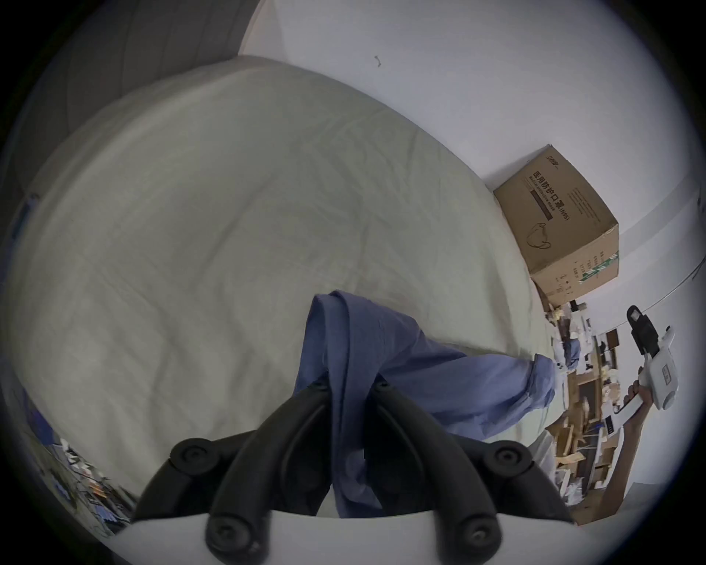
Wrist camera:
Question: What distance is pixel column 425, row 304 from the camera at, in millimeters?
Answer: About 262 millimeters.

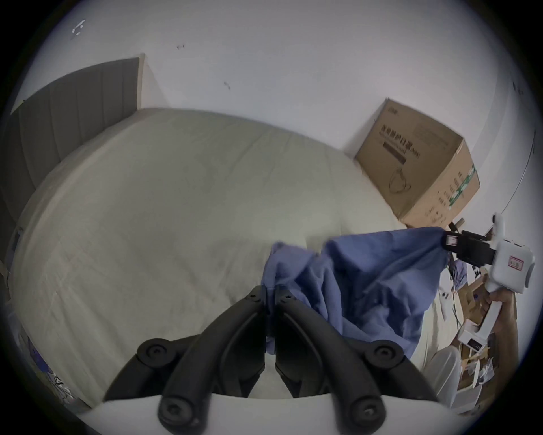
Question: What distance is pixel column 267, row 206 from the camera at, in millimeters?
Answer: About 362 millimeters.

